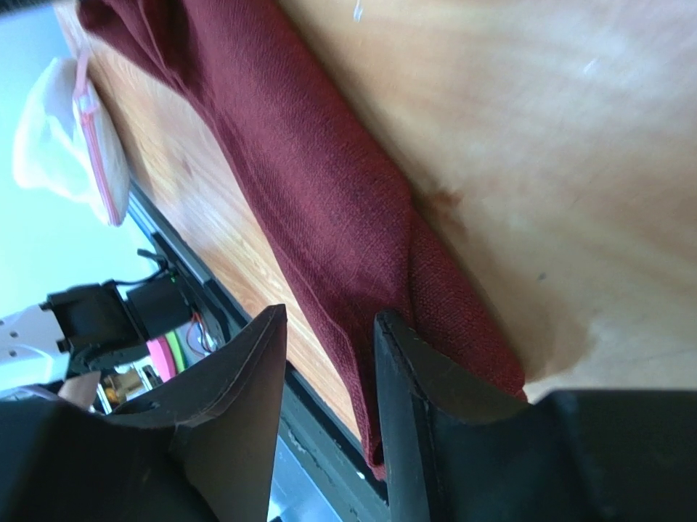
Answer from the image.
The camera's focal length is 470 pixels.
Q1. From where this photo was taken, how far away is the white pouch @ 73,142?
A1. ~47.2 cm

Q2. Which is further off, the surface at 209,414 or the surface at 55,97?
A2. the surface at 55,97

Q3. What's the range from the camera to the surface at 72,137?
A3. ~47.0 cm

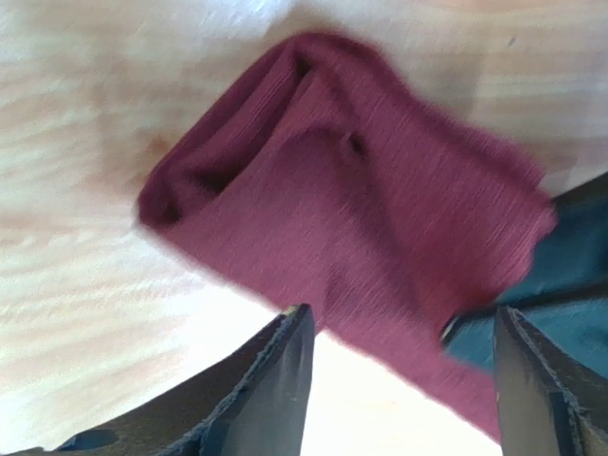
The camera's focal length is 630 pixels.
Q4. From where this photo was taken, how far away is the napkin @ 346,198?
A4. ~18.4 cm

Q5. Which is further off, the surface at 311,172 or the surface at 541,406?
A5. the surface at 311,172

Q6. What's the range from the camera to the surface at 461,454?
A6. ~32.1 cm

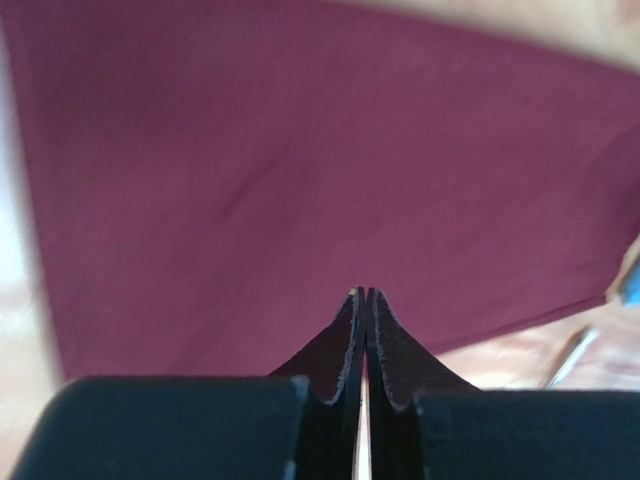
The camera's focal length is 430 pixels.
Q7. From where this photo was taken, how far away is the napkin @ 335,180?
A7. ~23.3 cm

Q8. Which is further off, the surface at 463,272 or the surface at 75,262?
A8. the surface at 463,272

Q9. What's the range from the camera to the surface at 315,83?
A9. ~20.3 cm

